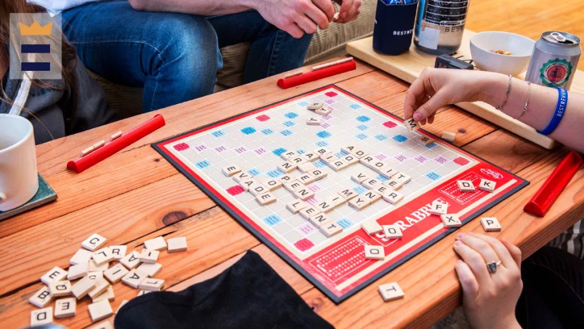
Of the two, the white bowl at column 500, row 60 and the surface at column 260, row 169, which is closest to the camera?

the surface at column 260, row 169

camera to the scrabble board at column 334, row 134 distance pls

1057 mm

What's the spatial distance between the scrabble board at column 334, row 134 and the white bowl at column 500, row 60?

290 mm

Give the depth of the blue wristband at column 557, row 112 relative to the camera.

1033 mm

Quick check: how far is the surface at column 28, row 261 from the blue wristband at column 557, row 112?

673 mm

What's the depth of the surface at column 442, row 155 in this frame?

1026 mm

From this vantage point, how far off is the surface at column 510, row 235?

902 mm

